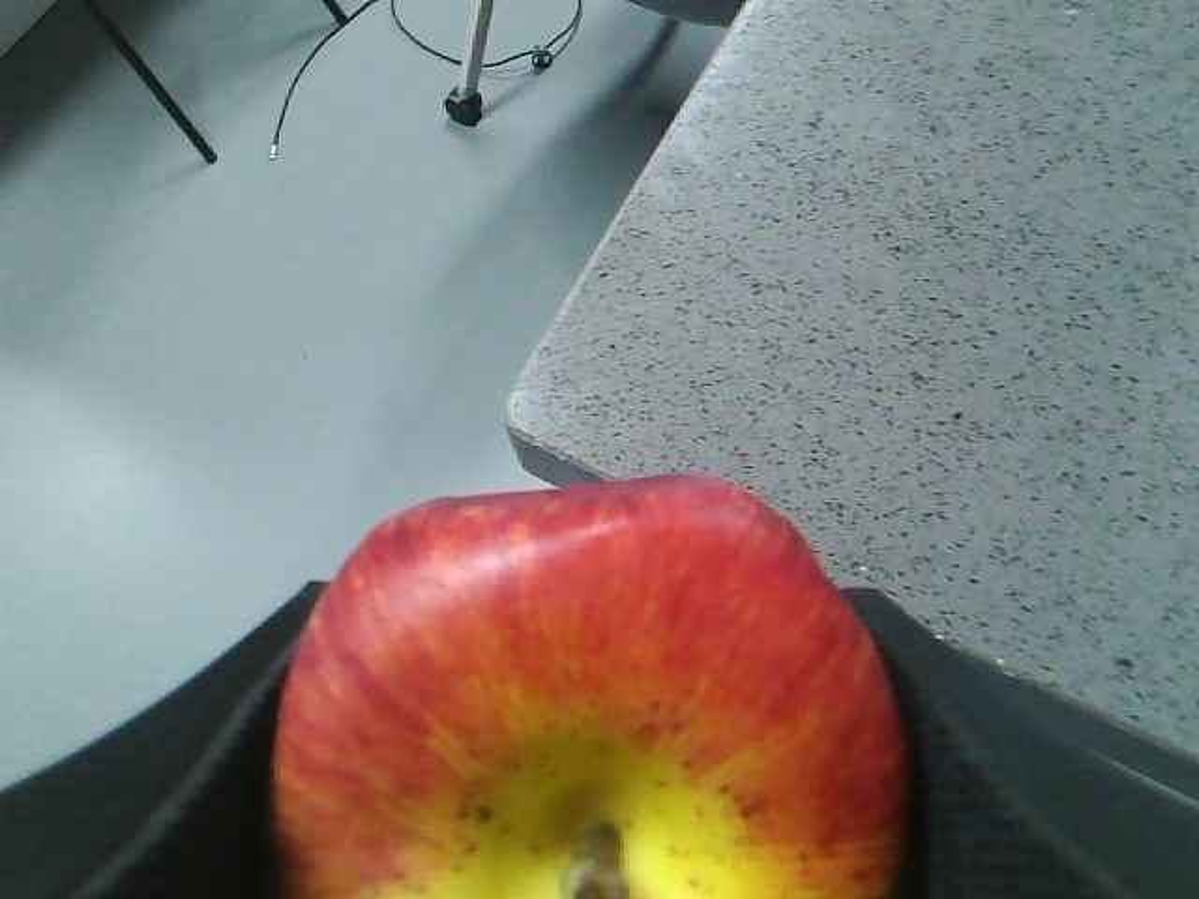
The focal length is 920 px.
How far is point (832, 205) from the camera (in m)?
0.371
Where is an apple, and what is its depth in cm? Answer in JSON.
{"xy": [591, 693], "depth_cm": 8.5}
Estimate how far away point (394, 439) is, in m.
1.260
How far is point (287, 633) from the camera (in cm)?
10.0
